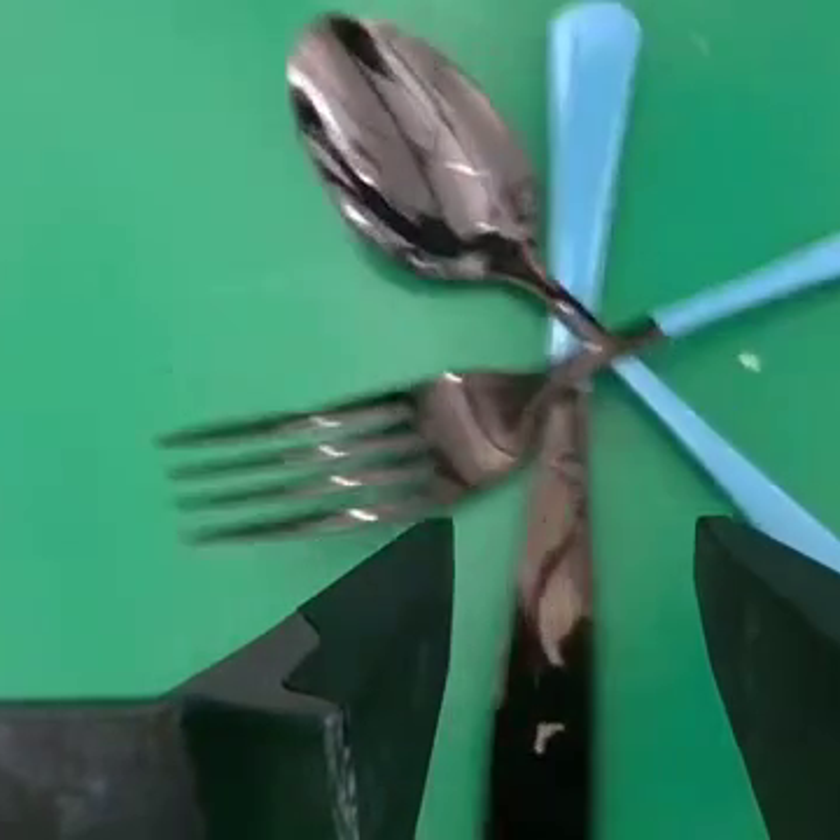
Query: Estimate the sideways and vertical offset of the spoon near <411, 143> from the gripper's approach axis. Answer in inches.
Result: left: 1.3 in, then up: 2.3 in
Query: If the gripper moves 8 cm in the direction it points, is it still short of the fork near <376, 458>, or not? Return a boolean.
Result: false
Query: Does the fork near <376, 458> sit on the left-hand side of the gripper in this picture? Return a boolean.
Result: true
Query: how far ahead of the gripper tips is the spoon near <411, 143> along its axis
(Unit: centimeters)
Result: 7.5 cm
